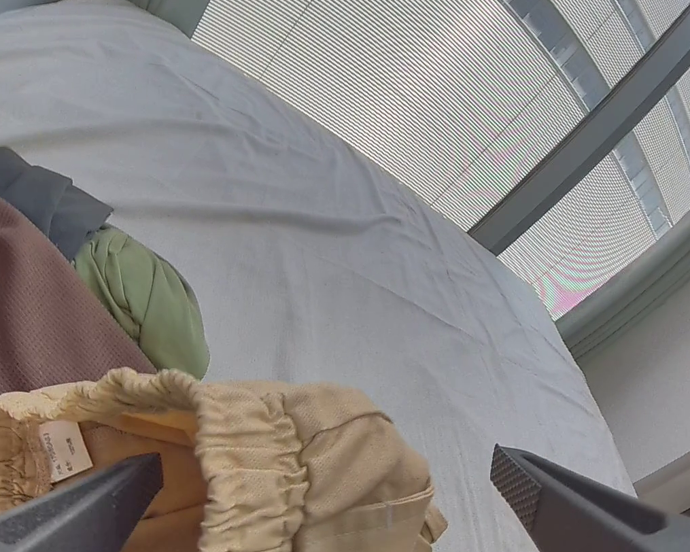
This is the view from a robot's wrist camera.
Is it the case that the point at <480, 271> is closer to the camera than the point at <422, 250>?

nope

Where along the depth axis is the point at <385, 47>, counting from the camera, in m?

0.986

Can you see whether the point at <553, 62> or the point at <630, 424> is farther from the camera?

point at <630, 424>

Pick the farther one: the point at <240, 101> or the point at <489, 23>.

point at <489, 23>

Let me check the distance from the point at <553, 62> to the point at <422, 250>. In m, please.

0.953

